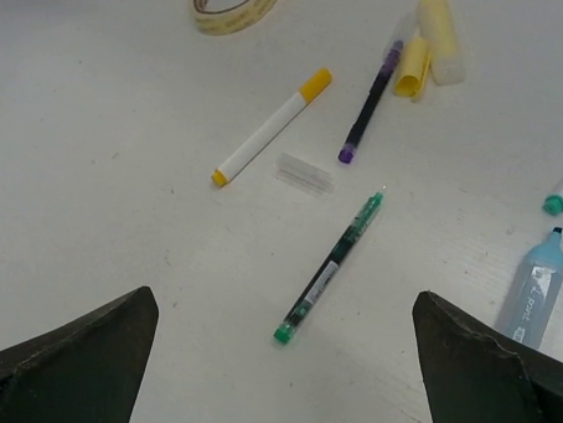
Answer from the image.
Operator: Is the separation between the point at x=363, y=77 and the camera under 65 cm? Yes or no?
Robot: Yes
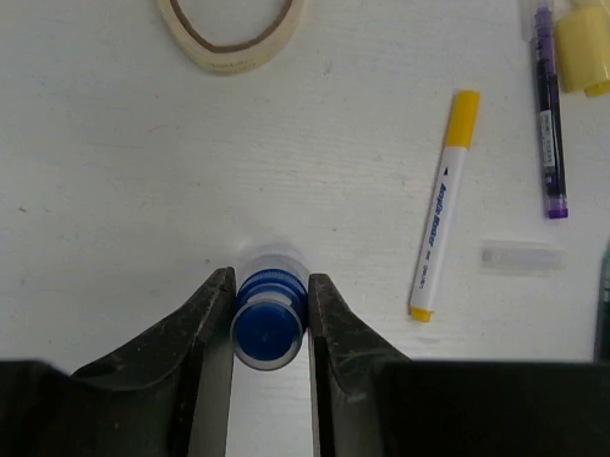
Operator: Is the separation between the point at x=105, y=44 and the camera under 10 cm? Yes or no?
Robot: No
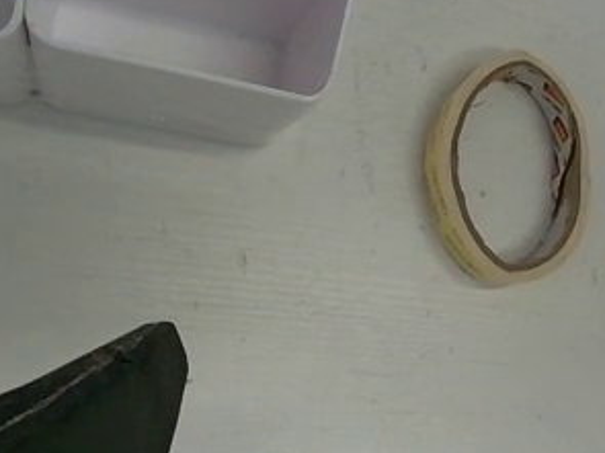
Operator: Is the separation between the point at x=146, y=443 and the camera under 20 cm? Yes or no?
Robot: Yes
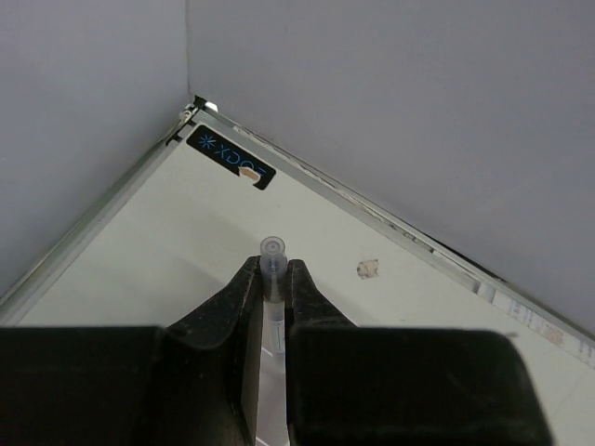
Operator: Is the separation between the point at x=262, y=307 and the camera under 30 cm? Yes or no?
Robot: Yes
